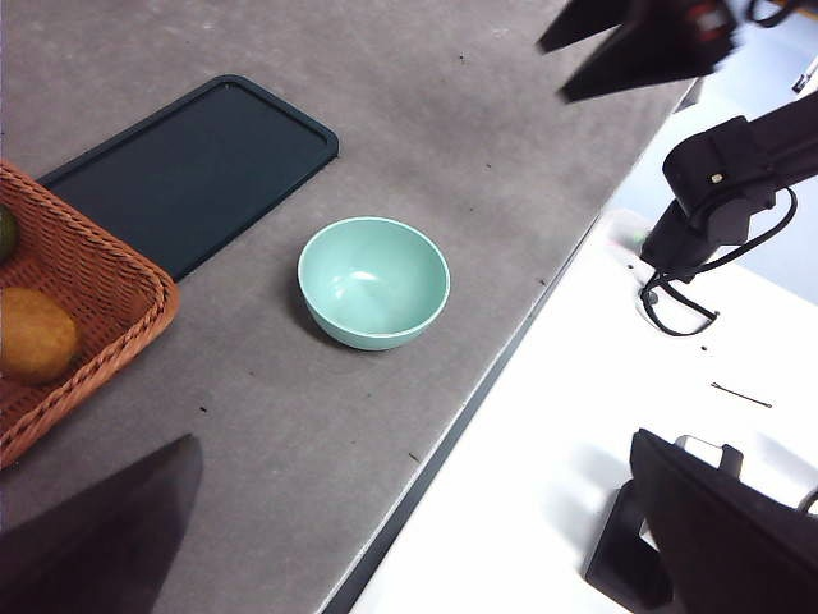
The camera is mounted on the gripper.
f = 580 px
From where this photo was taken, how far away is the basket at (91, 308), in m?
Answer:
0.446 meters, roughly.
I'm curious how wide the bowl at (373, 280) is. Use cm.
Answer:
Maybe 12.2 centimeters.
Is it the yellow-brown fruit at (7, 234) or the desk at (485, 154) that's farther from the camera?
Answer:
The desk is deeper.
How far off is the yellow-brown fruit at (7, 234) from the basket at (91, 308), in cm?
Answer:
7.9 centimeters
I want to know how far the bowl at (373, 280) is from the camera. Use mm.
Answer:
514 millimeters, roughly.
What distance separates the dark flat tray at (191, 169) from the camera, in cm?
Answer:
It's about 55.3 centimeters away.
